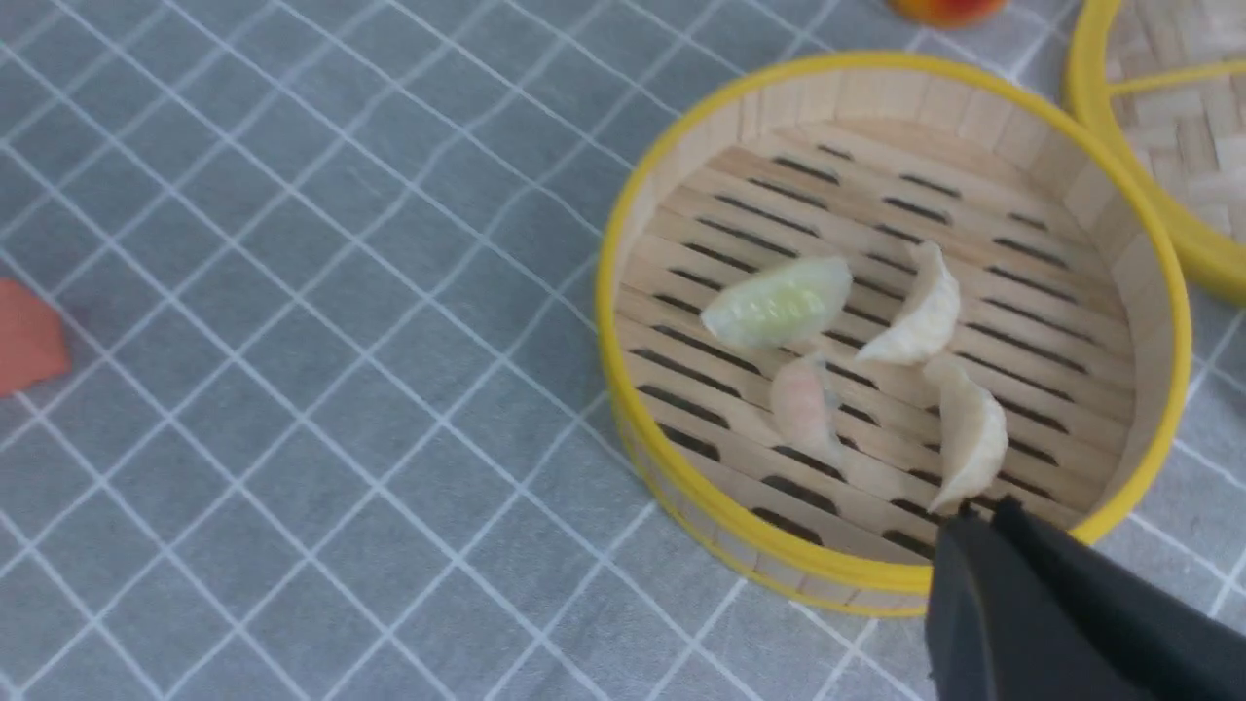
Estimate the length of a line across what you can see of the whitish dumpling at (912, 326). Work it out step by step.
True size ~ 4.7 cm
Edge pixels: (895, 364), (944, 262)
Apparent size = sqrt((944 - 895)**2 + (364 - 262)**2) = 113 px
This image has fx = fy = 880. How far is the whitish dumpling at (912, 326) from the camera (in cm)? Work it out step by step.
Depth = focal length * true size / apparent size = 880 * 4.7 / 113 = 36.6 cm
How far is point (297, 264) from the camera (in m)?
0.432
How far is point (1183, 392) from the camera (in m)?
0.316
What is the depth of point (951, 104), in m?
0.381
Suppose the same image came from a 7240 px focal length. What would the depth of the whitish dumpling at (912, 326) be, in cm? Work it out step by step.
Depth = focal length * true size / apparent size = 7240 * 4.7 / 113 = 301.1 cm
